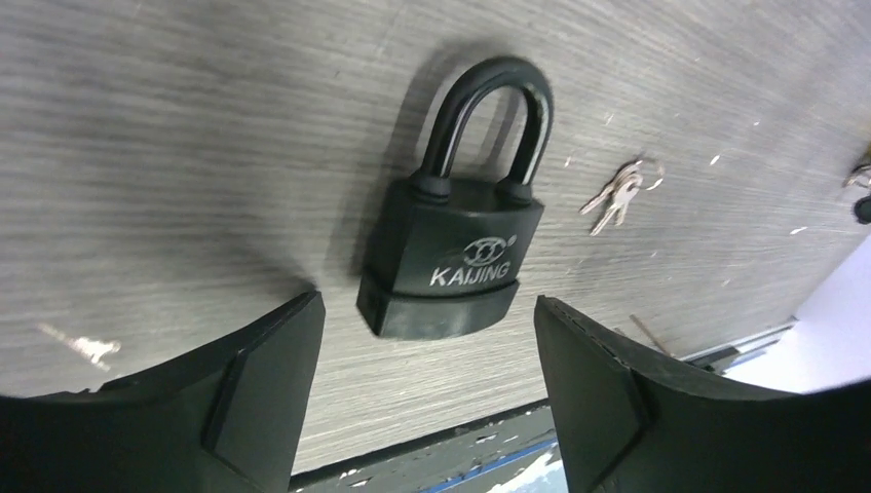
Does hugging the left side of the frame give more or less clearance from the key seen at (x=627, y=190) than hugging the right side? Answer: More.
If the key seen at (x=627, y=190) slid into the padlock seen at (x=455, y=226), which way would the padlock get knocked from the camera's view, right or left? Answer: Left.
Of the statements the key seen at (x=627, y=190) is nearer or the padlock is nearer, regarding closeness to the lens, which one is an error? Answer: The key is nearer.
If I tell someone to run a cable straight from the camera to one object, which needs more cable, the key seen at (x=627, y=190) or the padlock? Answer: The key.
